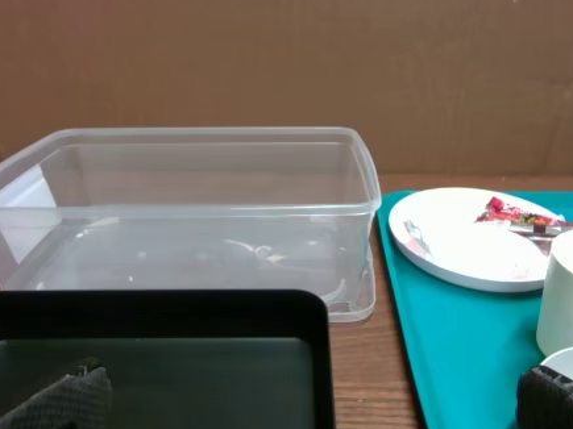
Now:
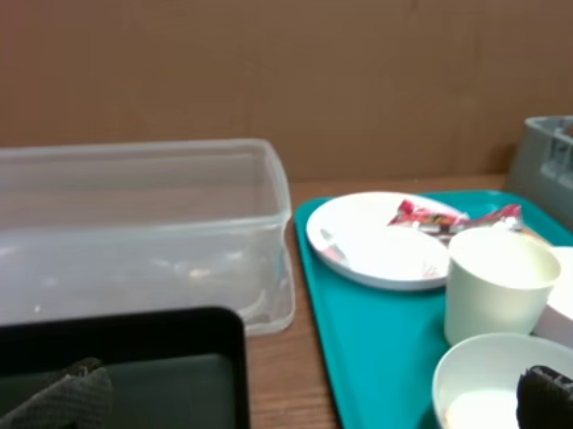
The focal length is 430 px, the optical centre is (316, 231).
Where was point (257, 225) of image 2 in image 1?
[344, 212]
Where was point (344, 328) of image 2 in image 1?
[426, 324]
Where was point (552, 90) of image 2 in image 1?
out of view
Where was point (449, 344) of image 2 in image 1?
[543, 351]
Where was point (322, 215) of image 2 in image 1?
[404, 207]
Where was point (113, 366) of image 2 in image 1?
[194, 341]
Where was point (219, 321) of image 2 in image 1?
[302, 305]
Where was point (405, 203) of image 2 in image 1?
[493, 200]
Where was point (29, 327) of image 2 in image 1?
[126, 293]
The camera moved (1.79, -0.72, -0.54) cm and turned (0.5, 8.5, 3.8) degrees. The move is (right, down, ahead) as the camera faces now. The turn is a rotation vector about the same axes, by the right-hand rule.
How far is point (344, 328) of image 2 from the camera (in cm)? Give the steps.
Match in image 1: (426, 324)
Lens distortion: small
With the camera's turn undone = (426, 324) rotated by (-0.5, -8.5, -3.8) degrees = (366, 320)
Disparity in x = 366 - 344 = 22 px
Pixels from centre = 366 - 316 = 50 px
Depth = (focal length * move right - pixels from centre * move ahead) / disparity = (430 * 1.79 - 50 * (-0.54)) / 22 = (769.7 - (-27)) / 22 = 796.7 / 22 = 36.2 cm
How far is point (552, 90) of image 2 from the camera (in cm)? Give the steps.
Match in image 1: out of view, so can't triangulate
Depth by eye ~ 62.4 cm
